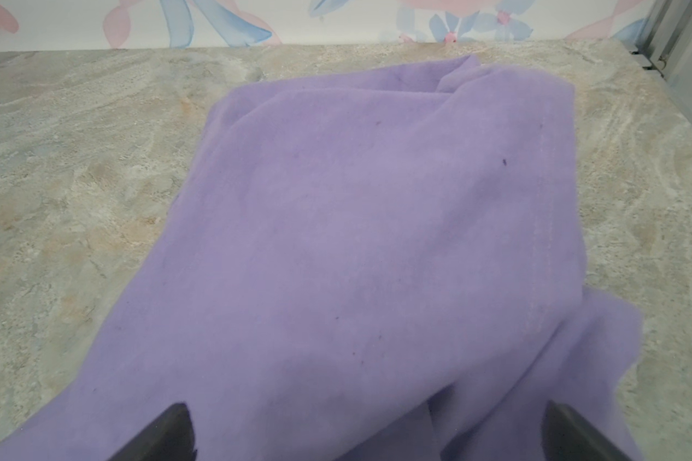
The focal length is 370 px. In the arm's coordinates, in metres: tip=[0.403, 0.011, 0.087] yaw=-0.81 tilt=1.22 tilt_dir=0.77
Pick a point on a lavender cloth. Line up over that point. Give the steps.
Lavender cloth: pixel (362, 311)
Going straight down, the gripper lands at: (368, 457)
Error right in the image ≈ -0.002 m
Error up in the image ≈ 0.037 m
Image right, in the arm's axes = (cos(yaw), sin(yaw)) = (cos(-0.81), sin(-0.81)) = (0.689, -0.724)
Image up, in the arm's axes = (-sin(yaw), cos(yaw)) = (0.724, 0.689)
Move = error right * image right + error up * image up = -0.002 * (0.689, -0.724) + 0.037 * (0.724, 0.689) = (0.025, 0.027) m
Target = tip + move = (0.403, 0.011) + (0.025, 0.027) = (0.428, 0.038) m
Length of the move = sqrt(0.025^2 + 0.027^2) = 0.037 m
Lined up to begin with (within 0.02 m)? 0.037 >= 0.02, so no
